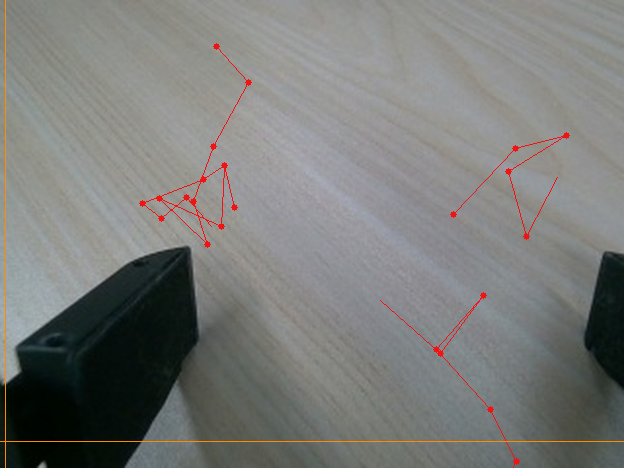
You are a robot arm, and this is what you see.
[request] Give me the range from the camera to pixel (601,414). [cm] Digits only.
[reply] 8.6
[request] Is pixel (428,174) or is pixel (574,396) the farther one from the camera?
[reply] pixel (428,174)
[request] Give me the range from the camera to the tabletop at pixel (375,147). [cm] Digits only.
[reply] 12.4
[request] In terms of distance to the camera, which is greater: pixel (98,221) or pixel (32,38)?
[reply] pixel (32,38)
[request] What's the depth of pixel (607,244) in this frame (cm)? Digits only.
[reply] 10.4
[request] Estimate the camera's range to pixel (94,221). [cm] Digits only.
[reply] 11.9
